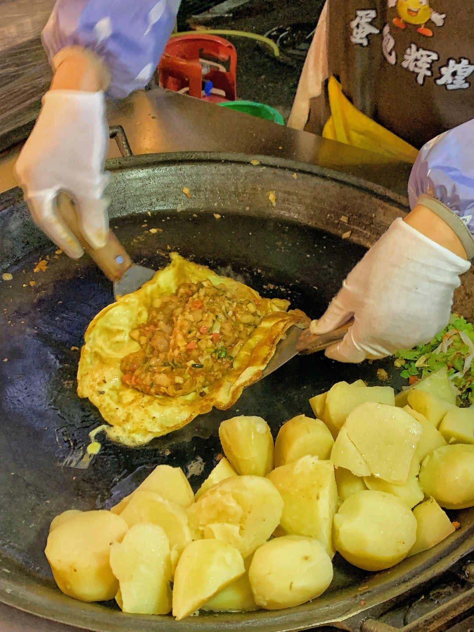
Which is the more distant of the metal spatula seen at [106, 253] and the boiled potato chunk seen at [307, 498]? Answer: It's the metal spatula.
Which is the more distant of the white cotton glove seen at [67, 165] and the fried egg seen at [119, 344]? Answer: It's the fried egg.
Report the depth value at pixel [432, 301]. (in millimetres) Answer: Around 642 millimetres.
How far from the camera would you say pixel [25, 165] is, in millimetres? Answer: It's roughly 639 millimetres from the lens.
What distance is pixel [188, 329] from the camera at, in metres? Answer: Somewhere near 0.742 metres.
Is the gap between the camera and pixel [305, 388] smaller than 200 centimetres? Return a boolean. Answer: True
